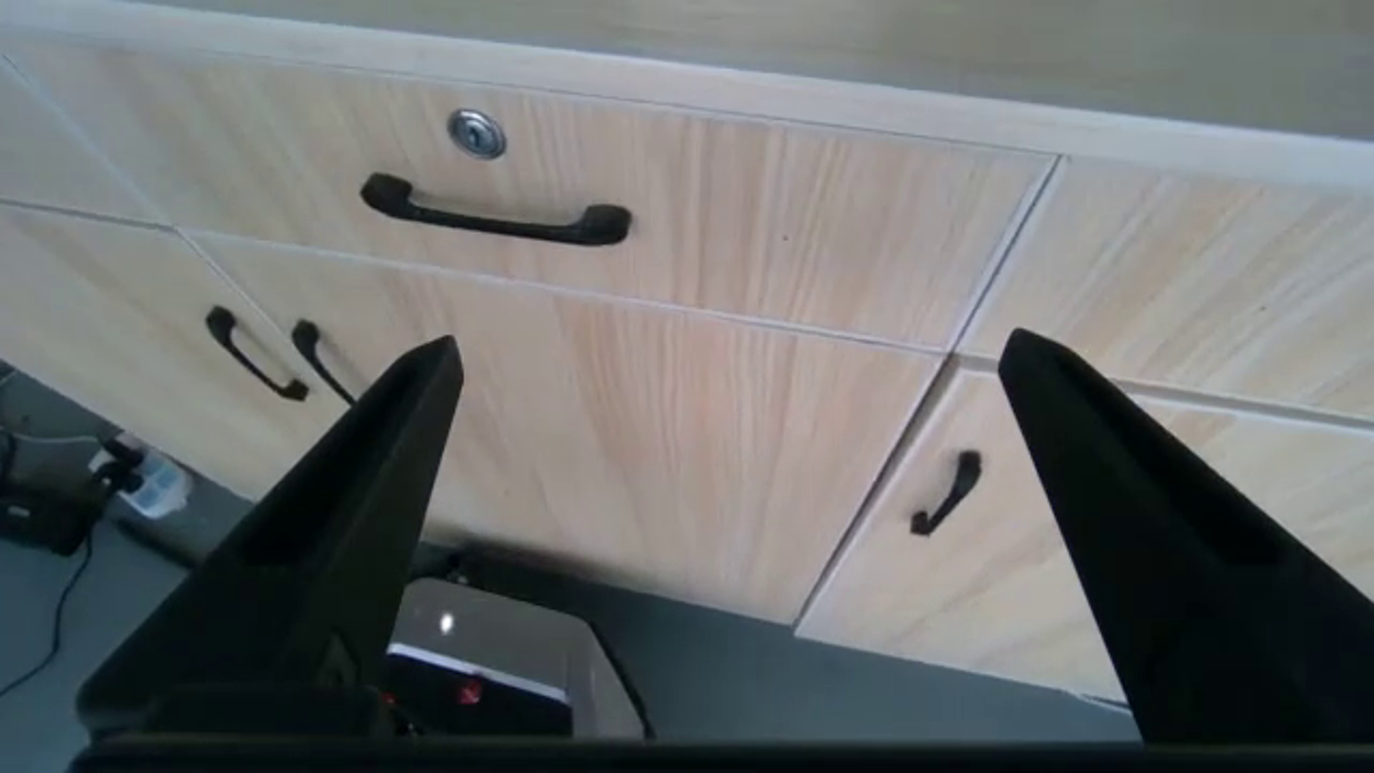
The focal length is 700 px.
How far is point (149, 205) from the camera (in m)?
0.380
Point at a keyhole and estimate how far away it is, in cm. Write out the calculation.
Position in the image: (475, 132)
Opposite edges: (449, 117), (506, 151)
Apparent size = √((506 − 449)² + (151 − 117)²) = 66 px
Physical size ≈ 2.5 cm
Depth = focal length × physical size ÷ apparent size = 700 × 2.5 ÷ 66 = 26.5 cm
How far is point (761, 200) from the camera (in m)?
0.287
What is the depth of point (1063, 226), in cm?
27.1
